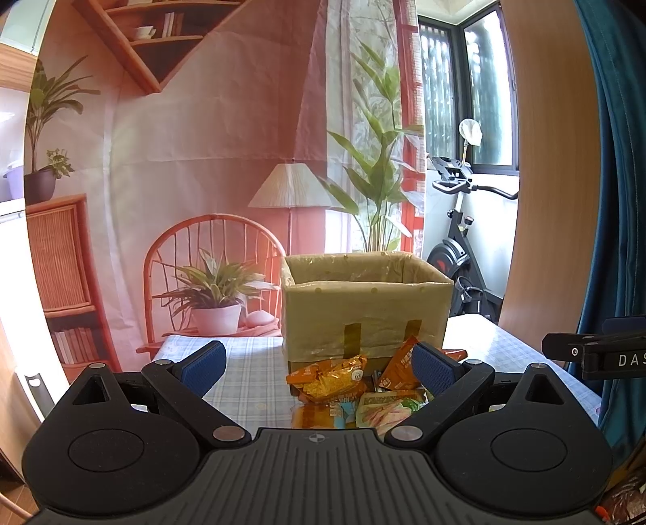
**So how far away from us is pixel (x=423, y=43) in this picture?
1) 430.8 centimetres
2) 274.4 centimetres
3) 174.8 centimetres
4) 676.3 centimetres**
3

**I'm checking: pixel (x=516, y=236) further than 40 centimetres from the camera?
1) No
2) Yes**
2

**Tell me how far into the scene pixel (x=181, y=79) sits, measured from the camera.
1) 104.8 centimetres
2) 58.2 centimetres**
2

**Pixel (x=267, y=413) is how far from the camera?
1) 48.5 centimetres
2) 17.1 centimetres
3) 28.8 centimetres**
1

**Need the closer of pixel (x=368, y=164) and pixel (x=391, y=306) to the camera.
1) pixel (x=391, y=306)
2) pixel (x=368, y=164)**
1

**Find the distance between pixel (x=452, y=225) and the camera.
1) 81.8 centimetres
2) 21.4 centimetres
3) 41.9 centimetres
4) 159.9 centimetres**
4

